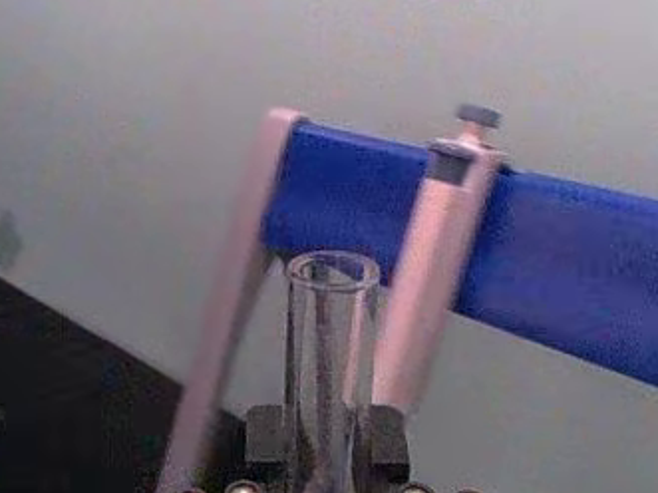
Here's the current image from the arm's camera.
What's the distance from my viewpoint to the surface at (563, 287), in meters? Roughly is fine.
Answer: 0.33 meters.
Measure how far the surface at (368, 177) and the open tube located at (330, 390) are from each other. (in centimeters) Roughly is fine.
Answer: 26 centimeters.
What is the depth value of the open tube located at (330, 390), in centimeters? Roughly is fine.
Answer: 14 centimeters.
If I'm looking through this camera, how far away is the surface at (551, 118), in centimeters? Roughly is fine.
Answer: 44 centimeters.
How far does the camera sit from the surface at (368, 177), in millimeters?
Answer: 387 millimeters.
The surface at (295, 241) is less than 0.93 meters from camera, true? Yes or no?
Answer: Yes.
